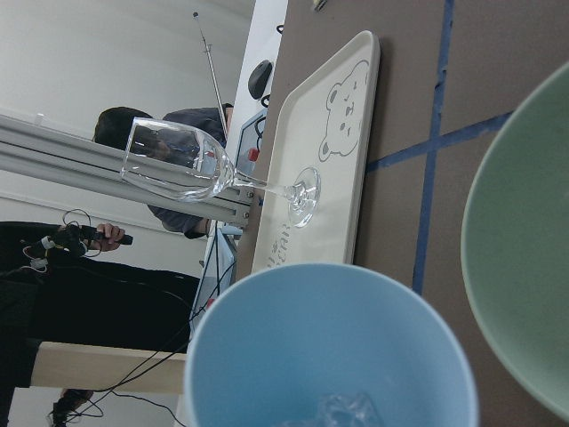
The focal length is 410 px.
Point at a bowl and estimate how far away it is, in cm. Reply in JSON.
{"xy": [265, 365], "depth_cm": 18.2}
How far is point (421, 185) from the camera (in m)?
0.30
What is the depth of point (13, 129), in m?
0.52
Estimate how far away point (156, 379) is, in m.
1.13
